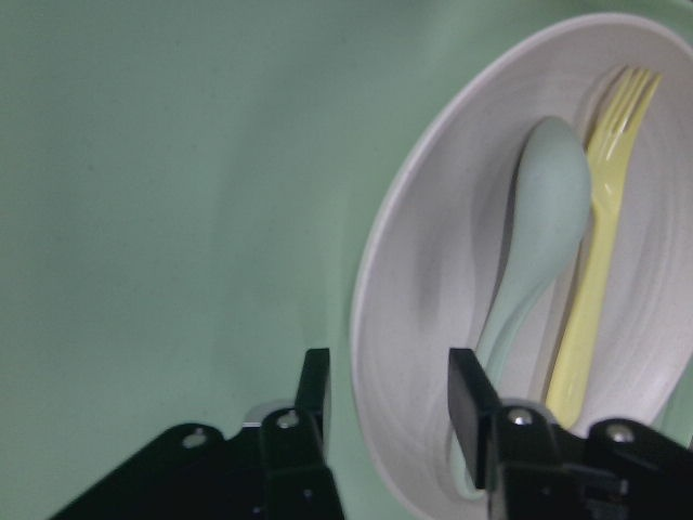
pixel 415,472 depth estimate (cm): 19.7
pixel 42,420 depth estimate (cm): 13.6
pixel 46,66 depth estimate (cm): 11.5
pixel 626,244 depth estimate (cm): 23.2
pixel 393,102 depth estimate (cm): 15.8
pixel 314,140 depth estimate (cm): 14.9
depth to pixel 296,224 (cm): 15.3
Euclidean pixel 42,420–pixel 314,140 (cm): 10.7
